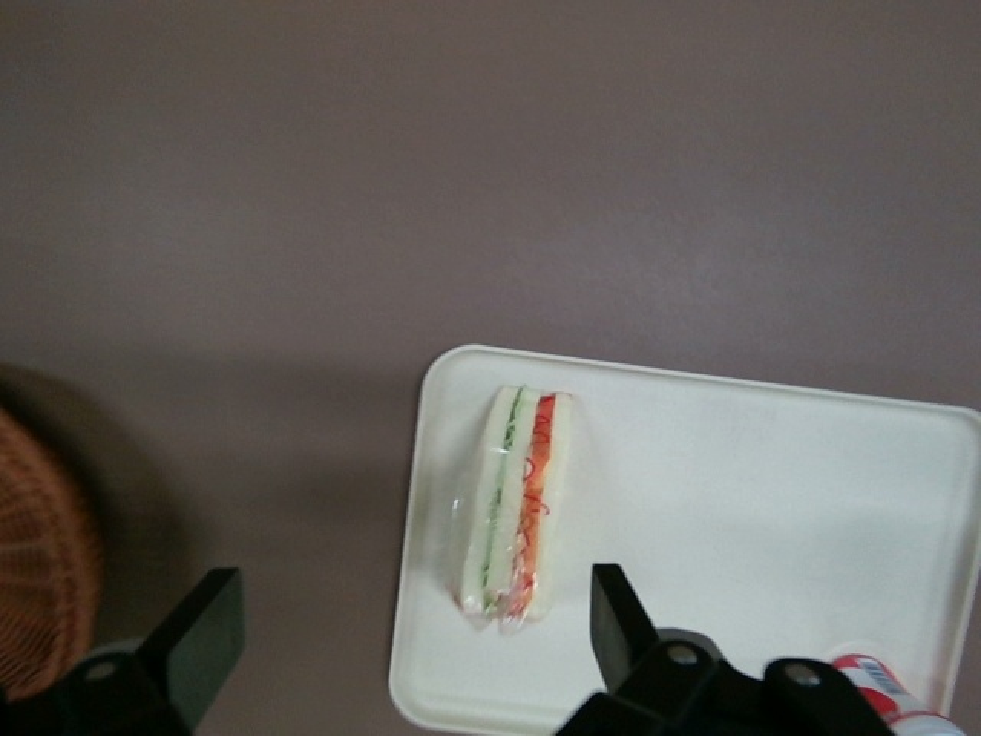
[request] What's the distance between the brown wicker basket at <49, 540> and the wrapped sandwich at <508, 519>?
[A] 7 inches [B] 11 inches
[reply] B
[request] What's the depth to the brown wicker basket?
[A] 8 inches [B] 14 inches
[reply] B
